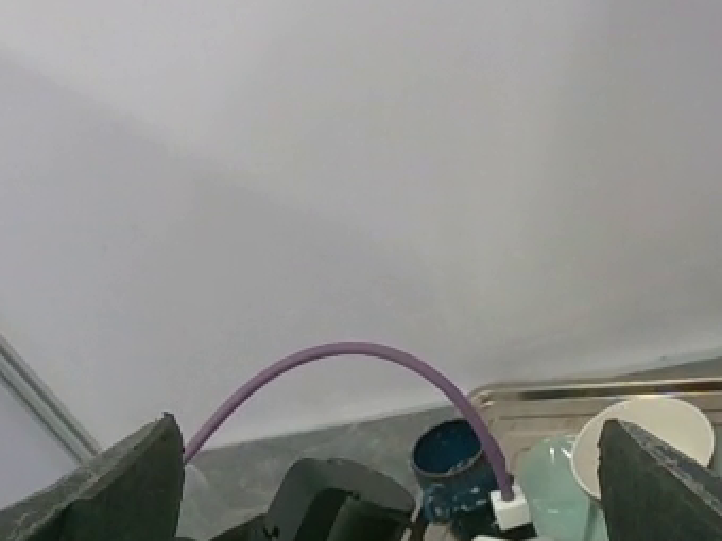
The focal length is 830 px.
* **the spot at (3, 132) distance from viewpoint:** 903 mm
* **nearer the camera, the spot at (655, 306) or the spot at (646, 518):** the spot at (646, 518)
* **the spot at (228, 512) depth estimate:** 961 mm
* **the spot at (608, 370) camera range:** 883 mm
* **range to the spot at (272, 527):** 435 mm
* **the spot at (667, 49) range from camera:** 683 mm
